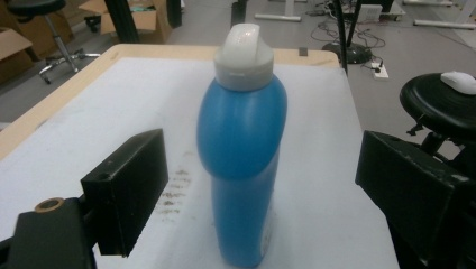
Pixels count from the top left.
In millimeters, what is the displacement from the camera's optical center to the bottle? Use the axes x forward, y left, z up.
[127, -2, 9]

